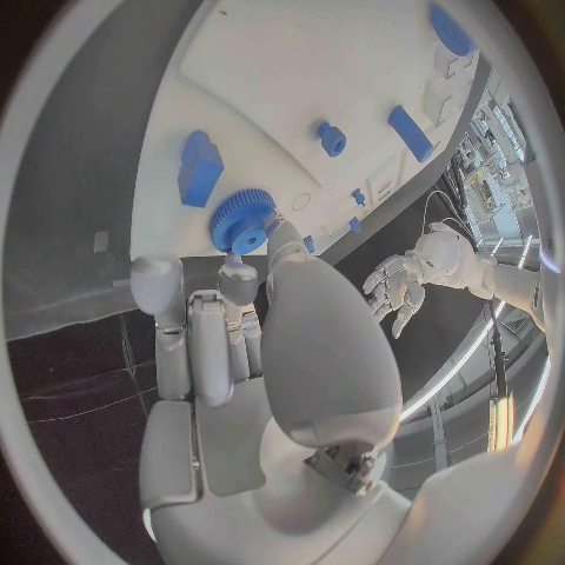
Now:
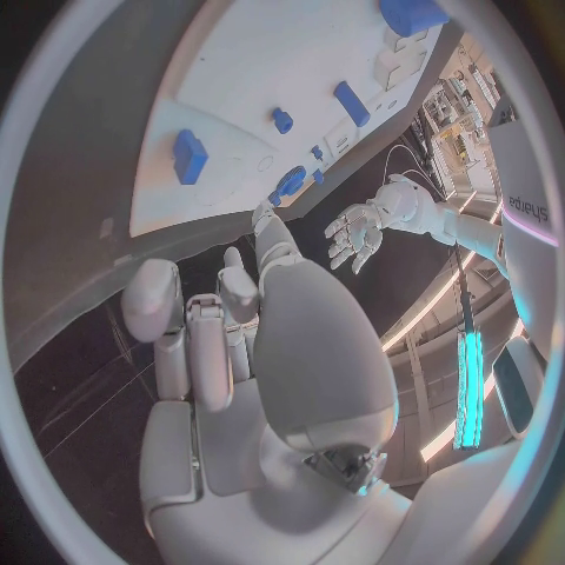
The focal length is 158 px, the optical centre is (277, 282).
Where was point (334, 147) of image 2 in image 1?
[376, 193]
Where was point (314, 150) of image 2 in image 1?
[356, 193]
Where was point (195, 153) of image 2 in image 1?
[204, 158]
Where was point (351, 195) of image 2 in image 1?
[384, 249]
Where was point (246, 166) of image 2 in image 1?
[279, 200]
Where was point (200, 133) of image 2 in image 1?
[219, 140]
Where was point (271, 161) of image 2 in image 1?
[308, 200]
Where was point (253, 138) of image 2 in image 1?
[290, 163]
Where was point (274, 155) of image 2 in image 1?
[313, 193]
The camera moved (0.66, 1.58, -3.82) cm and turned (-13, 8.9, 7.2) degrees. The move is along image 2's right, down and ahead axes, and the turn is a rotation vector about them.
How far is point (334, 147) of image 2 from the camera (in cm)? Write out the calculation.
In image 1: (376, 193)
Lens distortion: too large to triangulate
Estimated depth ≈ 23.9 cm
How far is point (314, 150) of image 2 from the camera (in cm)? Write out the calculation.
In image 1: (356, 193)
Lens distortion: too large to triangulate
Estimated depth ≈ 21.5 cm
